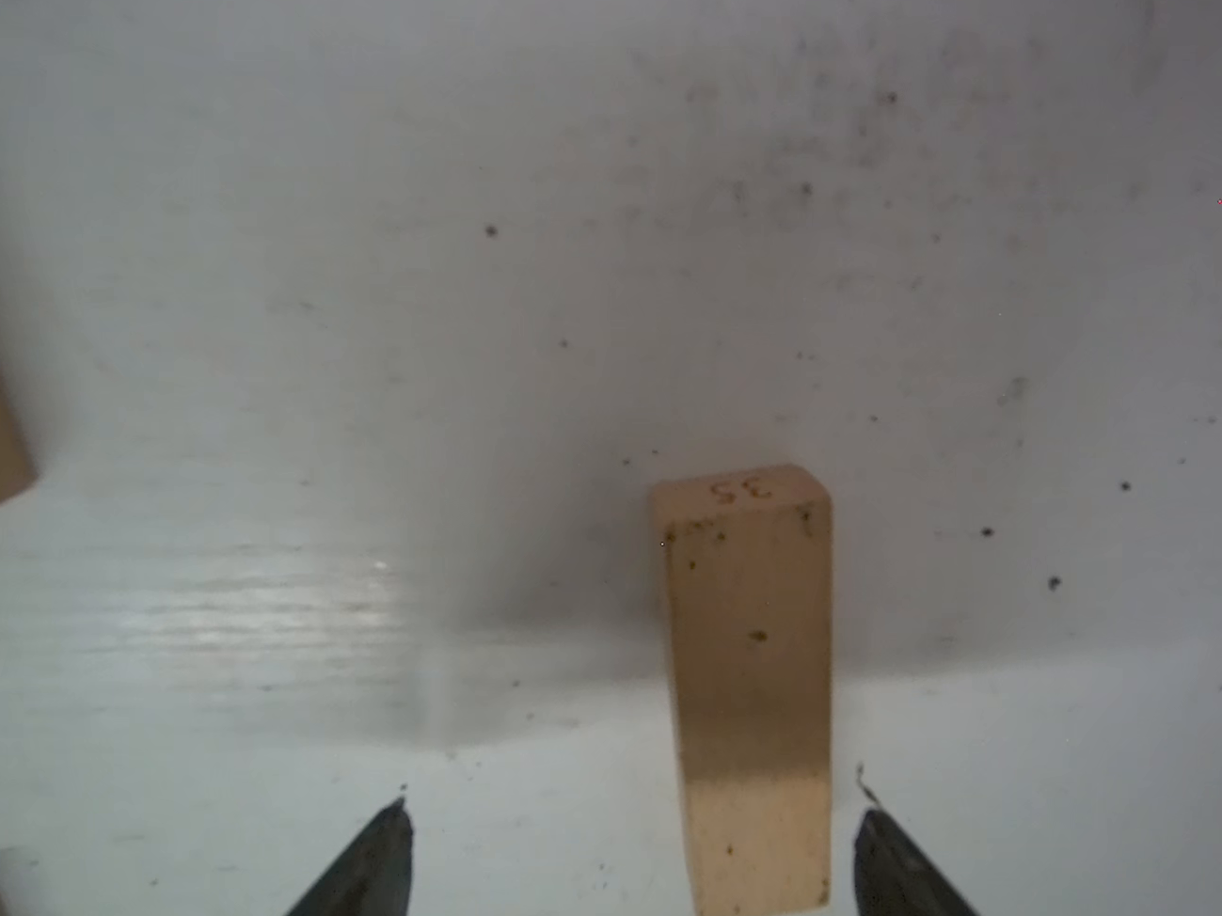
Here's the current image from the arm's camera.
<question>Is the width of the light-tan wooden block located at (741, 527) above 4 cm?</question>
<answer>no</answer>
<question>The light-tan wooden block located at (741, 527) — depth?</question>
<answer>approx. 3 in</answer>
